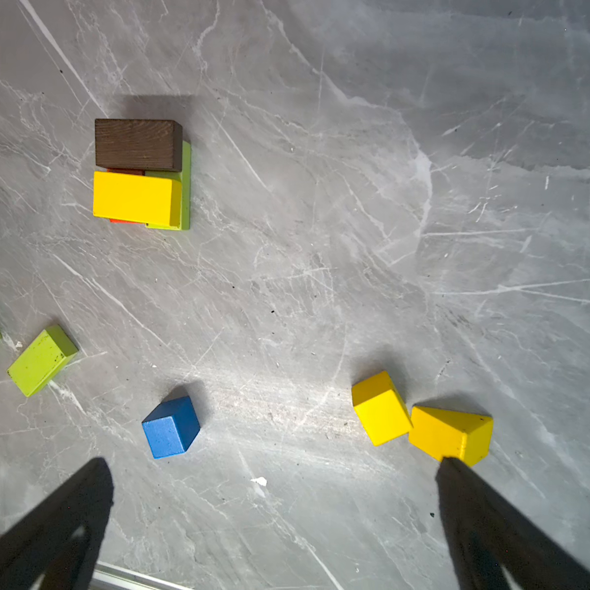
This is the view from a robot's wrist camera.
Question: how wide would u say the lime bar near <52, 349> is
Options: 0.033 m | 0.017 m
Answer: 0.033 m

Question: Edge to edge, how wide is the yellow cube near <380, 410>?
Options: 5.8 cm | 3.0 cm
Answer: 3.0 cm

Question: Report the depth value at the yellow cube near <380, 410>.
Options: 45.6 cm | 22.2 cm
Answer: 22.2 cm

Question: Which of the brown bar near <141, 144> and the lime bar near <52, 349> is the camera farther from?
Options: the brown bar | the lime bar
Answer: the lime bar

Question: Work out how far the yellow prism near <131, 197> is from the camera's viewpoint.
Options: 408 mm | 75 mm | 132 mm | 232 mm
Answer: 232 mm

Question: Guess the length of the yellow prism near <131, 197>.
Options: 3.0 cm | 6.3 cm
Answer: 6.3 cm

